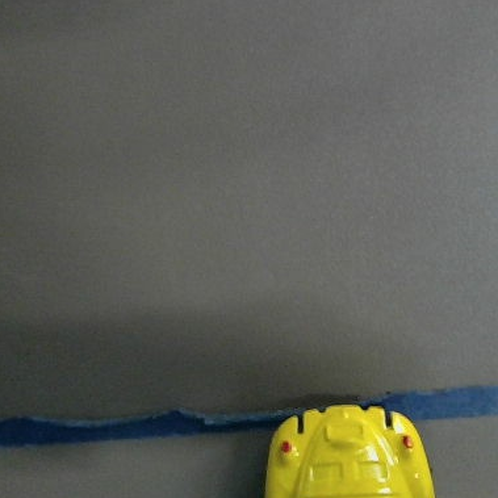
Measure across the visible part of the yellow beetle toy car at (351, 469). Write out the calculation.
Physical size: about 4.3 cm
Edges: (267, 469), (429, 469)
Size in the image = 429 - 267 = 162 px
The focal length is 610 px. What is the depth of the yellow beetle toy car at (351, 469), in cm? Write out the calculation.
Distance = focal length * physical size / size in the image = 610 * 4.3 / 162 = 16.2 cm
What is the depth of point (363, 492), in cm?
15.4
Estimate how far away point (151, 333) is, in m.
0.18
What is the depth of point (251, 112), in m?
0.17
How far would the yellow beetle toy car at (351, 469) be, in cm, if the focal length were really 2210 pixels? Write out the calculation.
Distance = focal length * physical size / size in the image = 2210 * 4.3 / 162 = 58.7 cm
